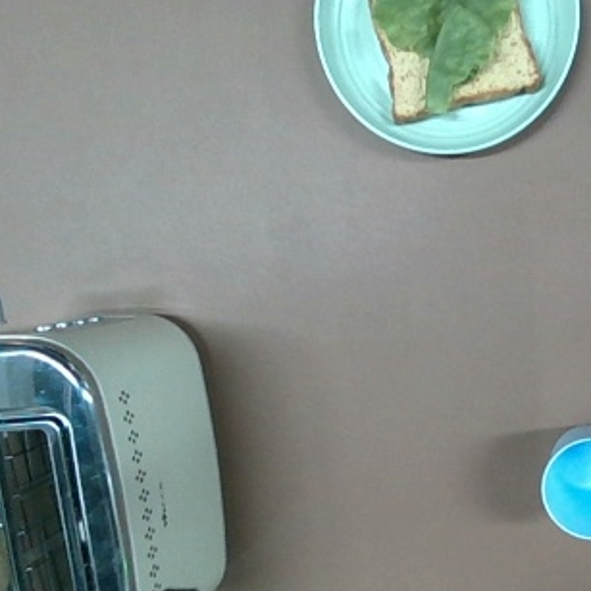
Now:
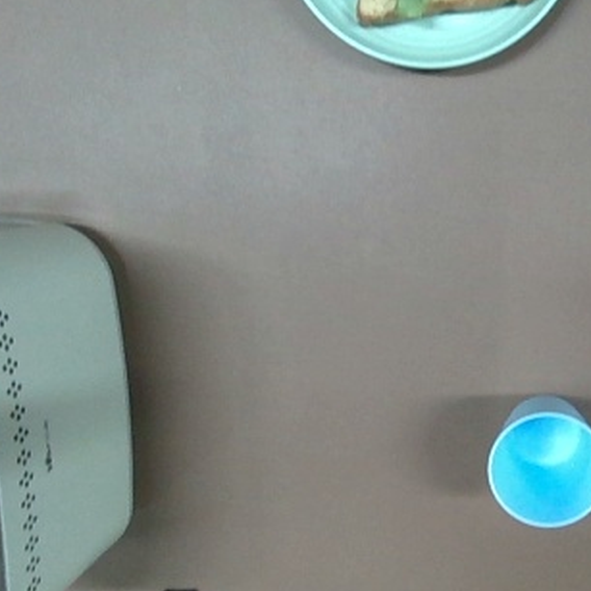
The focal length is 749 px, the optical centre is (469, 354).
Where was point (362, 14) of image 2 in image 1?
[397, 115]
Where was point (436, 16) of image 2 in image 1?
[458, 109]
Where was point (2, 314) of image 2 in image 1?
[125, 393]
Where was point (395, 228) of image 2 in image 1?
[439, 291]
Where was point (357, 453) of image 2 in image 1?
[421, 493]
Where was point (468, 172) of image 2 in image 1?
[498, 237]
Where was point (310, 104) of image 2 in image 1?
[358, 193]
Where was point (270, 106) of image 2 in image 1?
[323, 198]
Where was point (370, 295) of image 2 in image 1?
[422, 351]
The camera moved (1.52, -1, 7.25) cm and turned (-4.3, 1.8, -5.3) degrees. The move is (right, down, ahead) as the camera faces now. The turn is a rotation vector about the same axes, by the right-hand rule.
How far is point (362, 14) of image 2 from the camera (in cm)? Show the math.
Match in image 1: (397, 115)
Lens distortion: small
Without the rotation = (397, 115) rotated by (4.3, -1.8, 5.3) degrees = (397, 44)
Disparity in x = 397 − 362 = 35 px
Pixels from centre = 397 − 469 = -72 px
Depth = (focal length × move right − pixels from centre × move ahead) ÷ disparity = (749 × 1.52 − (-72) × 7.25) ÷ 35 = (1138.48 − (-522)) ÷ 35 = 1660.48 ÷ 35 = 47.4 cm
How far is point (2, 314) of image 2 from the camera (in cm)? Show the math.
Match in image 1: (125, 393)
Lens distortion: small
Without the rotation = (125, 393) rotated by (4.3, -1.8, 5.3) degrees = (96, 303)
Disparity in x = 96 − 2 = 94 px
Pixels from centre = 96 − 469 = -373 px
Depth = (focal length × move right − pixels from centre × move ahead) ÷ disparity = (749 × 1.52 − (-373) × 7.25) ÷ 94 = (1138.48 − (-2704.25)) ÷ 94 = 3842.73 ÷ 94 = 40.9 cm
